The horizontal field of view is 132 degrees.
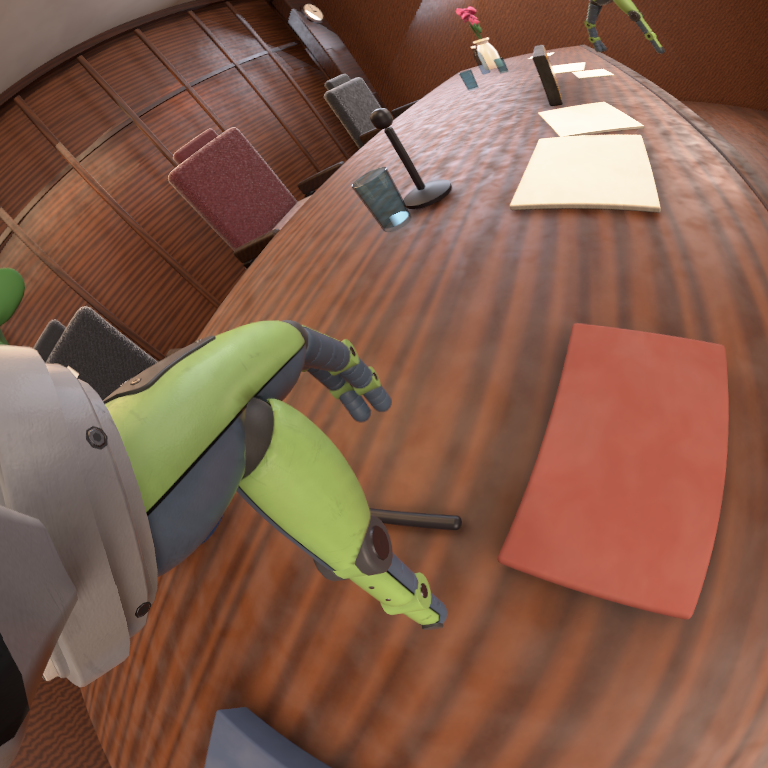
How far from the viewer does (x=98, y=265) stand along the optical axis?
4.888 ft

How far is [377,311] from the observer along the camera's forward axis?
1.420 ft

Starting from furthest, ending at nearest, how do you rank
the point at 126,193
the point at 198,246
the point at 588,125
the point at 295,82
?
the point at 295,82
the point at 198,246
the point at 126,193
the point at 588,125

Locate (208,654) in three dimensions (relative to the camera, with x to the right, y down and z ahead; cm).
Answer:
(-20.4, 31.4, 25.7)

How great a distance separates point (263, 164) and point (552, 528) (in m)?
2.416

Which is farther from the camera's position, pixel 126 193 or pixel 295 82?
pixel 295 82

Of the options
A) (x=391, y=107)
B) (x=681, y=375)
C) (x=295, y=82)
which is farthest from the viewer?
(x=391, y=107)

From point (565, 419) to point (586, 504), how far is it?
2.48 inches

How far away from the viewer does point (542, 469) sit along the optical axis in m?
0.201

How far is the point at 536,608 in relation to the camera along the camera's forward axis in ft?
0.561

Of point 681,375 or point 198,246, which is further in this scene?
point 198,246

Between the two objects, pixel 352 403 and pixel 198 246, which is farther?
pixel 198 246

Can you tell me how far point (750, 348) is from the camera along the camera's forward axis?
16.0 cm

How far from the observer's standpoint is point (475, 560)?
212 mm

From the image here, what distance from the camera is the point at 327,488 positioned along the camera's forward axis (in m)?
0.083

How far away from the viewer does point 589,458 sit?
0.187 m

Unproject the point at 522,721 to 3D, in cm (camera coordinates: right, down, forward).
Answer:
(9.1, 22.3, 12.3)

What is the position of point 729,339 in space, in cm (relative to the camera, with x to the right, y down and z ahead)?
(30.2, -3.9, 17.6)

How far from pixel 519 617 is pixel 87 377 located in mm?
1633

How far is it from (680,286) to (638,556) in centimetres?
26.0

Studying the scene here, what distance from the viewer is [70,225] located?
4.143 ft

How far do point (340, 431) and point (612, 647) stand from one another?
315 millimetres

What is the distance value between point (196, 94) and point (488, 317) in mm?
2956
